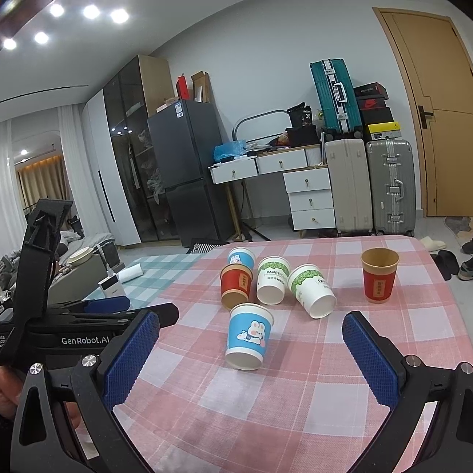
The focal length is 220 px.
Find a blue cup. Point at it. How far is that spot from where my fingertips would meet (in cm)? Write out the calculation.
Where the fingertips would meet: at (248, 309), depth: about 12.9 cm
Blue cup: at (251, 322), depth: about 31.2 cm
Ahead = object depth - fingertip depth = 31.2 - 12.9 = 18.3 cm
Right of the fingertips: about 0.6 cm
Down from the fingertips: about 7.1 cm
Total distance = sqrt(ahead^2 + right^2 + down^2) = sqrt(18.3^2 + 0.6^2 + 7.1^2) = 19.6 cm
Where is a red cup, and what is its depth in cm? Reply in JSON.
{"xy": [381, 289], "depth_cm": 35.3}
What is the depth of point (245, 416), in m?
0.24
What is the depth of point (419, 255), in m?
0.44
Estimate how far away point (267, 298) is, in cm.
44.5
